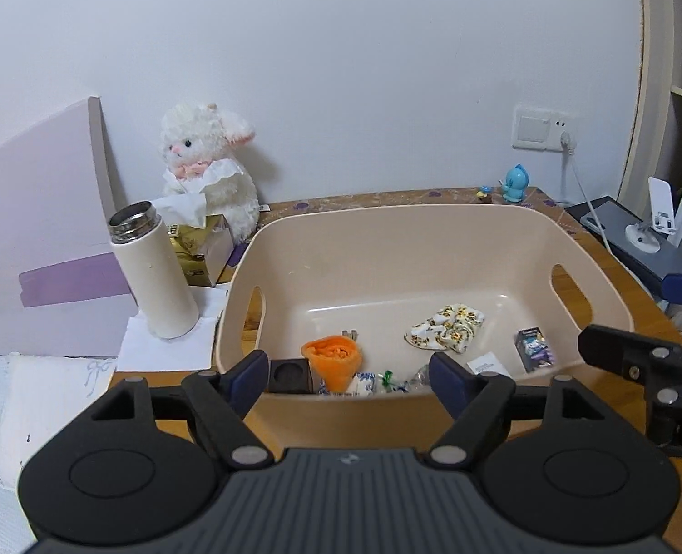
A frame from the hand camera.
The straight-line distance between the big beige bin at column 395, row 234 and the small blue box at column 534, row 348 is eighteen centimetres.
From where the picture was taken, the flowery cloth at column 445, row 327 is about thirty-two centimetres away.
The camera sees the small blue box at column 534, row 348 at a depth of twenty-eight centimetres.
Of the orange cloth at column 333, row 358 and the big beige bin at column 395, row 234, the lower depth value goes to the orange cloth.
